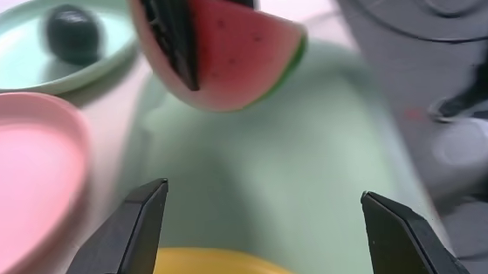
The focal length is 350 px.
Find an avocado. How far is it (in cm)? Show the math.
Position in the image: (72, 34)
Opposite edges: (72, 5), (72, 64)
Size in the image = 64 - 5 = 59 px
True size ≈ 5.4 cm
Depth = focal length * true size / size in the image = 350 * 5.4 / 59 = 32.0 cm
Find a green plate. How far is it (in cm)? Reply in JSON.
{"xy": [9, 65], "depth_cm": 36.3}
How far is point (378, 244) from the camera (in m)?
0.111
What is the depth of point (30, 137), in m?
0.287
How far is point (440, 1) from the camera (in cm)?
201.5
